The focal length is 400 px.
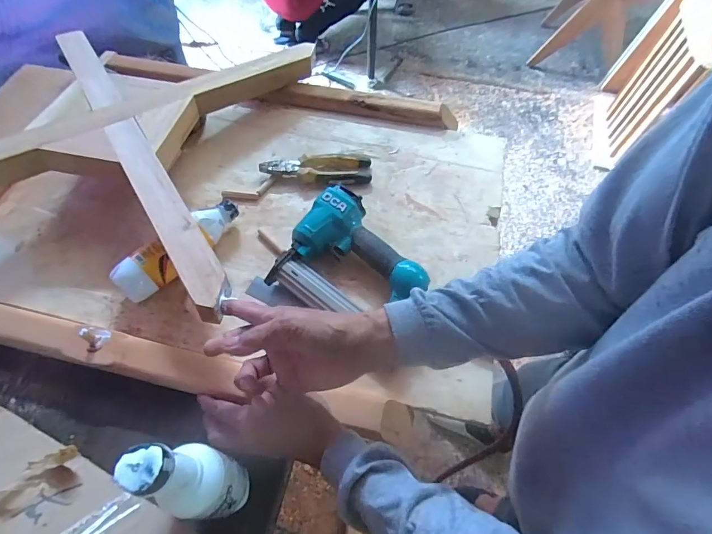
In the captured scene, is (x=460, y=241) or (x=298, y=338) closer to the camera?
(x=298, y=338)

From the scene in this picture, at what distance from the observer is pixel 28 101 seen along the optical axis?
73.0 cm

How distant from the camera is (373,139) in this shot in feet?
2.281

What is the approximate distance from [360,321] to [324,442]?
134 mm

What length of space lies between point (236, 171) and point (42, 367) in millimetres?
382

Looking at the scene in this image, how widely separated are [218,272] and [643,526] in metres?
0.414

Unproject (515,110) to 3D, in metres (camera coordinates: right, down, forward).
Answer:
(0.765, -0.754, 1.959)

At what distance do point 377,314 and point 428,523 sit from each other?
0.172 meters

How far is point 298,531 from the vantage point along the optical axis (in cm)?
107.6

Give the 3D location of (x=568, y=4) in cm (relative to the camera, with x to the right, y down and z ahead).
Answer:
(118.5, -146.9, 228.2)

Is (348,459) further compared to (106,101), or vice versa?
(106,101)

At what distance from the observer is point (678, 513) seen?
0.210m

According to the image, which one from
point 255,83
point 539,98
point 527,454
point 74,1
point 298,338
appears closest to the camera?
point 298,338

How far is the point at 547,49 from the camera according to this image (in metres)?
2.070

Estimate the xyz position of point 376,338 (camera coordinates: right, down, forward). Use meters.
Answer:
(0.018, 0.064, 0.362)

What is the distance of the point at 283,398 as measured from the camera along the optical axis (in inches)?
15.52

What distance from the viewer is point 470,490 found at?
1.091m

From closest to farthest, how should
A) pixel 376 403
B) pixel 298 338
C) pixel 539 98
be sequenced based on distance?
pixel 298 338 → pixel 376 403 → pixel 539 98

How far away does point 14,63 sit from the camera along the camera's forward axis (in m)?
0.935

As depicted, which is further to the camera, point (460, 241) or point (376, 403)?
point (460, 241)

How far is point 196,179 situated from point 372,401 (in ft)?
1.490

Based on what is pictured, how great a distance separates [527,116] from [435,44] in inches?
26.46

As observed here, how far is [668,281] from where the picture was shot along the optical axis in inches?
9.58
